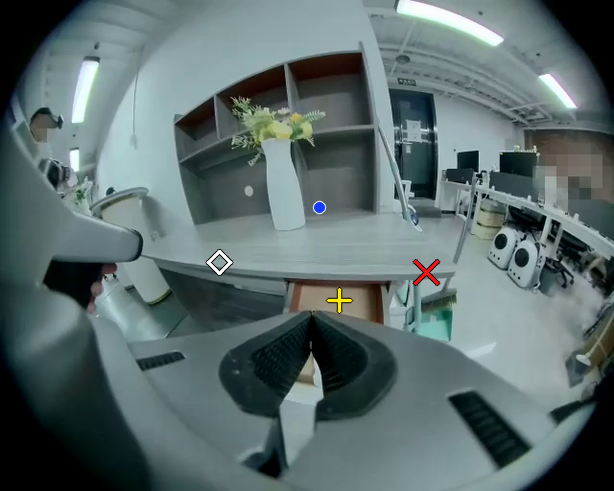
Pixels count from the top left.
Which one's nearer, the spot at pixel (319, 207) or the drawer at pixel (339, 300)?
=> The drawer at pixel (339, 300).
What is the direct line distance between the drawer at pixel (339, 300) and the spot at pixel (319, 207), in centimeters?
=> Around 41.0 cm.
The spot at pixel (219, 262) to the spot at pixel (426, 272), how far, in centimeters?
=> Around 36.7 cm.
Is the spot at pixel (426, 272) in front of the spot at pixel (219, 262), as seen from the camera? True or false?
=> True.
